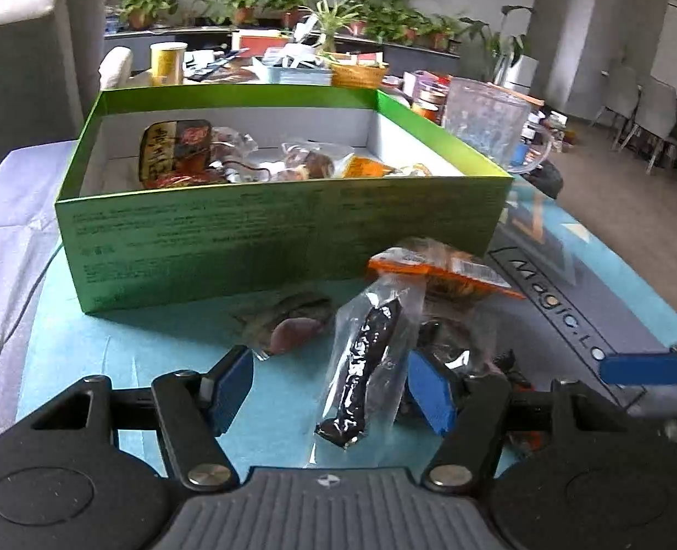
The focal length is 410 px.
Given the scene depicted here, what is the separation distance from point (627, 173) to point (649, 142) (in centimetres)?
107.9

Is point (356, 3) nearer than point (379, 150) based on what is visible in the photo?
No

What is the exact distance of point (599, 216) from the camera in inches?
76.75

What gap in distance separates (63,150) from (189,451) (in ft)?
1.328

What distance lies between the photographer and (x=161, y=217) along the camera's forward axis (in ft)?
0.594

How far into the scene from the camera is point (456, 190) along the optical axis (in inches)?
9.65

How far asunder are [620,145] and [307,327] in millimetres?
4779

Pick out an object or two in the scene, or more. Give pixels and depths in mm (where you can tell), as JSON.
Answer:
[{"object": "clear plastic jug", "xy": [488, 125]}, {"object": "dark stick", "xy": [365, 364], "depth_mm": 163}, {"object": "brownish pack", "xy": [290, 322], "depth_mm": 198}, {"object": "orange-topped pack", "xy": [444, 273], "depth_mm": 182}, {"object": "green box", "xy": [219, 226], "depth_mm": 197}]

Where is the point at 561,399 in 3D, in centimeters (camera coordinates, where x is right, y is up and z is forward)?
(5.2, -2.9, 8.3)

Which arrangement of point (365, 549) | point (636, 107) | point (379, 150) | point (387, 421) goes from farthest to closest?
point (636, 107), point (379, 150), point (387, 421), point (365, 549)

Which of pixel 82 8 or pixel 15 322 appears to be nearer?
pixel 15 322

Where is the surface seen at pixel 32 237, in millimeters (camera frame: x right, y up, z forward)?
(-216, 25, 232)

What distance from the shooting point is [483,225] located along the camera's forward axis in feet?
0.908

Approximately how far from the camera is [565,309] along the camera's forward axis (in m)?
0.269

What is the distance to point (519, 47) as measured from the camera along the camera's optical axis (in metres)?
2.668

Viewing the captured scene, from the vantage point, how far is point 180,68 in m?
0.843

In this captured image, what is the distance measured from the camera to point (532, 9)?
9.204 feet

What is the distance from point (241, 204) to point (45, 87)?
0.453 meters
